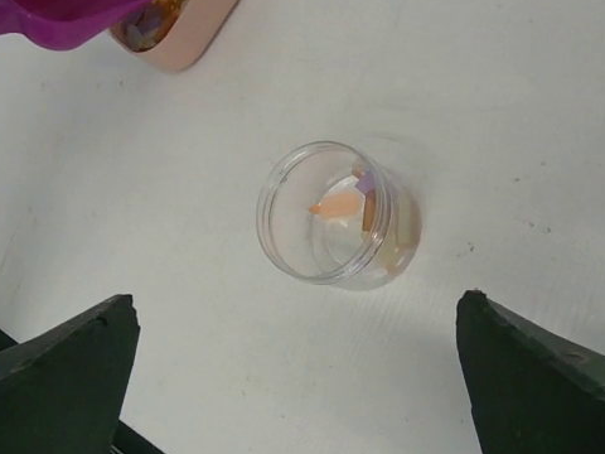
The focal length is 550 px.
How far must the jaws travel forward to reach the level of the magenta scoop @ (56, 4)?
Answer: Approx. 28.9 centimetres
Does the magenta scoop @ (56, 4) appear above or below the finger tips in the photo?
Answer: Above
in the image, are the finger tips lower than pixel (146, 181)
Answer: Yes
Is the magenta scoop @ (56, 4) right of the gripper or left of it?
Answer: Left
